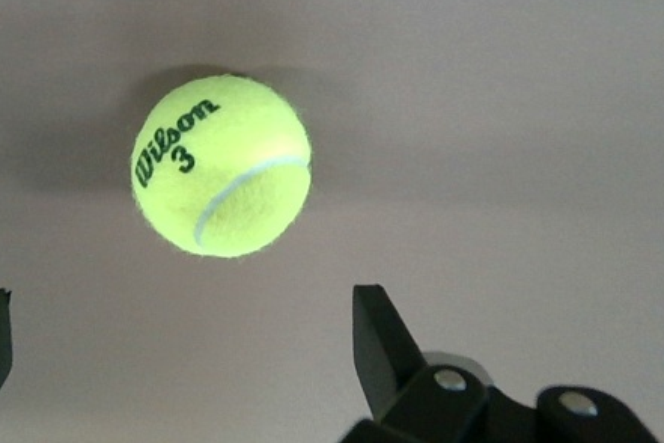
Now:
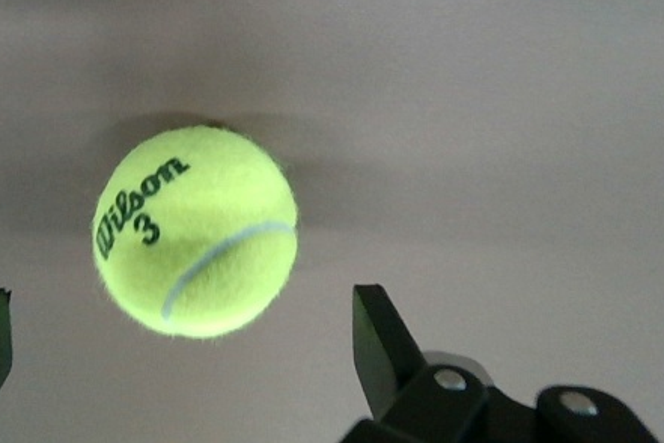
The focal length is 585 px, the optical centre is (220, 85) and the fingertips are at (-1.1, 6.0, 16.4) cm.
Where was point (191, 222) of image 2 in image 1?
[221, 153]
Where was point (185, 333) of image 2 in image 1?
[213, 253]
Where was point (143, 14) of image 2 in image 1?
out of view
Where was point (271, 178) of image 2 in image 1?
[290, 119]
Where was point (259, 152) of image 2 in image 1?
[279, 98]
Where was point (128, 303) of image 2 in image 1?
[164, 224]
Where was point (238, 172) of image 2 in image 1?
[262, 112]
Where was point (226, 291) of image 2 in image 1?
[251, 213]
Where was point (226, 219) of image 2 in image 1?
[251, 152]
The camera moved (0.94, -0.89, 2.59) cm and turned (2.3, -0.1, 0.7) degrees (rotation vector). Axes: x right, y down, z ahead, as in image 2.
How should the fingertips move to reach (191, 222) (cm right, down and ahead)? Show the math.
In image 1: (221, 153)
Lens distortion: small
Corrected for the turn = (221, 153) rotated by (-2.3, 0.1, -0.7) degrees = (223, 177)
Disparity in y = 177 − 222 = -45 px
Pixels from centre = 177 − 85 = 92 px
Depth = (focal length × move down − pixels from centre × move ahead) / disparity = (585 × (-0.89) − 92 × 2.59) / (-45) = (-520.65 − 238.28) / (-45) = -758.93 / (-45) = 16.9 cm
Right of the camera = (x − centre x) × depth / focal length = (191 − 220) × 16.9 / 585 = -0.8 cm
Down from the camera = (y − centre y) × depth / focal length = (222 − 85) × 16.9 / 585 = 4.0 cm
From the fingertips = (right, down, depth) − fingertips = (-0.8, 4.0, 16.9) − (-1.1, 6.0, 16.4) = (0.3, -2.0, 0.5) cm
Between the fingers? no
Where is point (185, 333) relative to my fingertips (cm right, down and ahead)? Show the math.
In image 1: (213, 253)
Lens distortion: small
Corrected for the turn = (213, 253) rotated by (-2.3, 0.1, -0.7) degrees = (216, 279)
Disparity in y = 279 − 333 = -54 px
Pixels from centre = 279 − 85 = 194 px
Depth = (focal length × move down − pixels from centre × move ahead) / disparity = (585 × (-0.89) − 194 × 2.59) / (-54) = (-520.65 − 502.46) / (-54) = -1023.11 / (-54) = 18.9 cm
Right of the camera = (x − centre x) × depth / focal length = (185 − 220) × 18.9 / 585 = -1.1 cm
Down from the camera = (y − centre y) × depth / focal length = (333 − 85) × 18.9 / 585 = 8.0 cm
From the fingertips = (right, down, depth) − fingertips = (-1.1, 8.0, 18.9) − (-1.1, 6.0, 16.4) = (0.0, 2.0, 2.5) cm
Between the fingers? no
